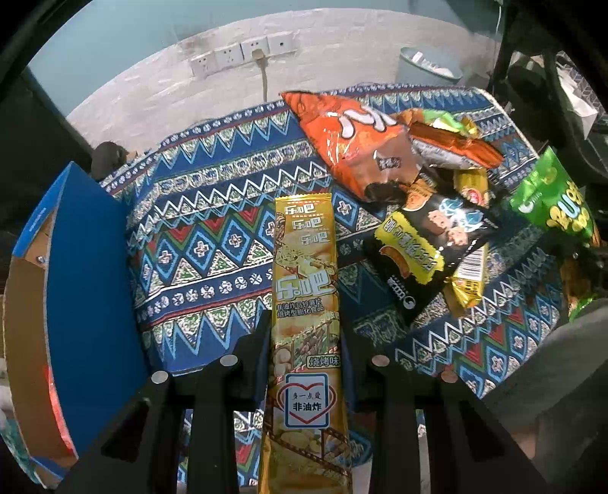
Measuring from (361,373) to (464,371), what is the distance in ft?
0.48

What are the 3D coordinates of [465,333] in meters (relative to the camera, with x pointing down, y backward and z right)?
(0.070, -0.165, 0.147)

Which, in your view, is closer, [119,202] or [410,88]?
[119,202]

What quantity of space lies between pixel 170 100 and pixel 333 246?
32.88 inches

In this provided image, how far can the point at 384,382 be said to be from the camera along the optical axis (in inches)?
2.62

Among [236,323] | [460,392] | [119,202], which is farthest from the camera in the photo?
[119,202]

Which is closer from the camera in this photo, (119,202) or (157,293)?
(157,293)

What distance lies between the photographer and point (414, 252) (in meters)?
0.17

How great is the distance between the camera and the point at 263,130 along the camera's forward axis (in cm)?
24.9

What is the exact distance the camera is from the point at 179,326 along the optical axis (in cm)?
17.0

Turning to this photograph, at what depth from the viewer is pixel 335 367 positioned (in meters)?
0.09

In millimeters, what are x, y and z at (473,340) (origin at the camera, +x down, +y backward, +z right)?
(76, -158, 153)

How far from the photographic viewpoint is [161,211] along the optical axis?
0.20 metres

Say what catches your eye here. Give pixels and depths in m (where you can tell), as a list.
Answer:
- grey bin [429, 68]
- patterned tablecloth [213, 228]: 0.210 m
- orange chip bag [353, 141]: 0.189 m
- blue cardboard box [87, 289]
- long gold snack pack [306, 274]: 0.119 m
- black snack bag [429, 243]: 0.156 m

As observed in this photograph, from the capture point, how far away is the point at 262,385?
7.7 cm

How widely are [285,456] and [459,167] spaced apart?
24.0cm

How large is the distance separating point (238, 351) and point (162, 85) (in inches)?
33.41

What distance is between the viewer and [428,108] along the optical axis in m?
0.26
